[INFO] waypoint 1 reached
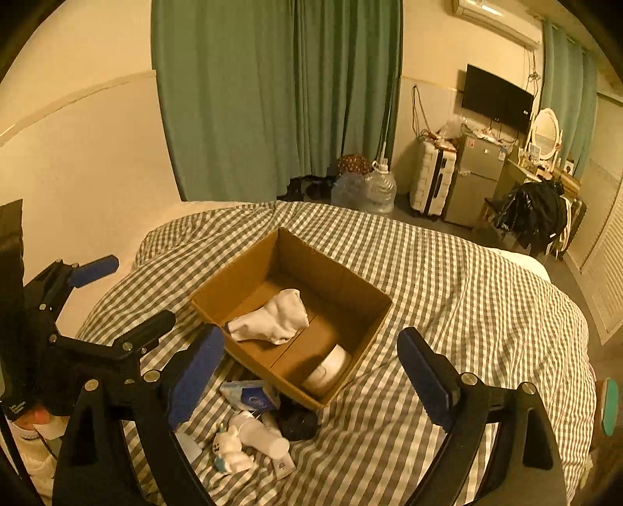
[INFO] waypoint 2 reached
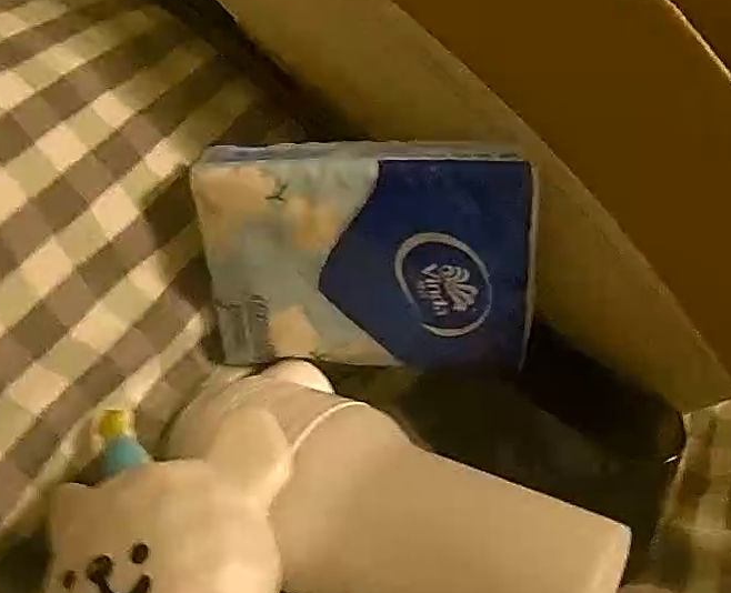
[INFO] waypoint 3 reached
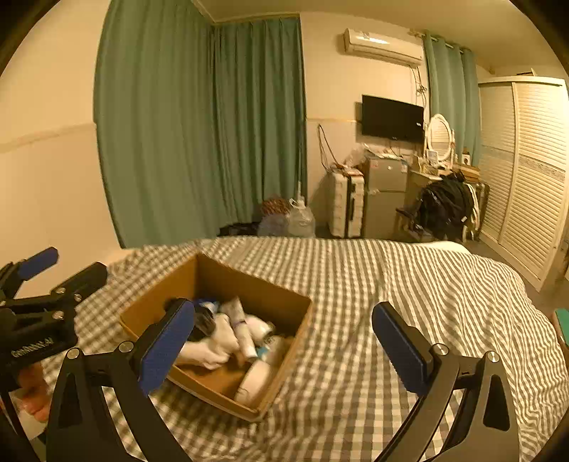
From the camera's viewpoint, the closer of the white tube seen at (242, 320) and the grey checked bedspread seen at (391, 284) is the white tube.
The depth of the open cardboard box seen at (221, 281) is 387 mm.
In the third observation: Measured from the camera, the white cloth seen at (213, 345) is 306 mm away.
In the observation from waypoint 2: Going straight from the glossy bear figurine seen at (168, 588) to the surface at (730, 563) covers 141 mm.
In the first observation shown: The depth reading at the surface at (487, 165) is 1546 mm.
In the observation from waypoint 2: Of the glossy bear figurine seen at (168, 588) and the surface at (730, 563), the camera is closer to the glossy bear figurine seen at (168, 588).
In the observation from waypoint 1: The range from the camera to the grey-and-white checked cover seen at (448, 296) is 453 mm.
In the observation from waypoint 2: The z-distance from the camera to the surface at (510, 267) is 155 mm.
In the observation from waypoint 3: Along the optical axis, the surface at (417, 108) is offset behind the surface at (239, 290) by 1409 mm.
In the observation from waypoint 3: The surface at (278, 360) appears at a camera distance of 310 mm.
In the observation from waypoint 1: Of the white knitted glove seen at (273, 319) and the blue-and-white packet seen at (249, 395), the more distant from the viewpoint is the white knitted glove.
